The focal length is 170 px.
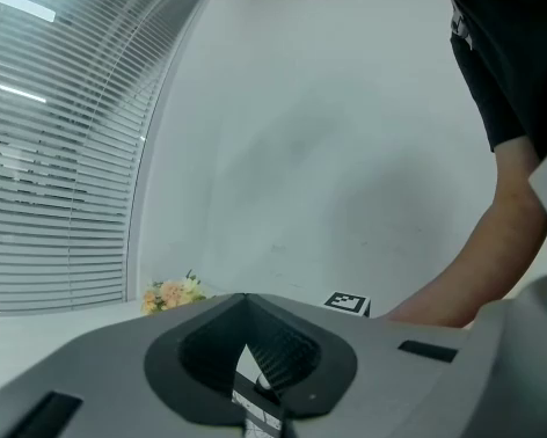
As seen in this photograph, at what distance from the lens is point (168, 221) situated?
20.48 inches

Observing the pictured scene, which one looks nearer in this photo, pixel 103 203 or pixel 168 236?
pixel 103 203

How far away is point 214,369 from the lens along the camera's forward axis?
0.071 metres

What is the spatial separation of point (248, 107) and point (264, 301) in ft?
2.428

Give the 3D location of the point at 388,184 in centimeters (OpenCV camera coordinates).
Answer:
(31.5, -8.9, 43.6)

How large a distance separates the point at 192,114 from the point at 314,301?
2.553 feet

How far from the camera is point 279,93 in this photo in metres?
0.576

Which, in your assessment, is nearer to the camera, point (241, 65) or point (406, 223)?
point (406, 223)

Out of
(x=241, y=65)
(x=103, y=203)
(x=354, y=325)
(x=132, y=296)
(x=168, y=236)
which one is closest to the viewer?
(x=354, y=325)

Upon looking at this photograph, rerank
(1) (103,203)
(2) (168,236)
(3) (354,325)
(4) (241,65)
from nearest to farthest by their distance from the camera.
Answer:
(3) (354,325)
(1) (103,203)
(2) (168,236)
(4) (241,65)

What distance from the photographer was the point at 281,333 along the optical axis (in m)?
0.075

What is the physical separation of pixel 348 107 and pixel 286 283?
589mm

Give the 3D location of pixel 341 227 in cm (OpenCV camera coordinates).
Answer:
(19.1, 2.5, 48.6)

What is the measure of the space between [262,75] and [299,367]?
87.0cm

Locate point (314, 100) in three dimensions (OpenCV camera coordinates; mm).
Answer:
(150, -402, 523)

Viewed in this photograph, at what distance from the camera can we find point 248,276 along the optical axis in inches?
23.41

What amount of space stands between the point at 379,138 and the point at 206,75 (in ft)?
2.346

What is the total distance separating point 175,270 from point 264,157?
20.32 inches

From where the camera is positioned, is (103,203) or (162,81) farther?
(162,81)

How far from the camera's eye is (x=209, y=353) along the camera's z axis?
0.225 ft

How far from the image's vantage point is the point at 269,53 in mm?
603

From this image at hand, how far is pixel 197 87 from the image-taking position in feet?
1.805

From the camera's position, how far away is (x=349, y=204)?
1.570 ft
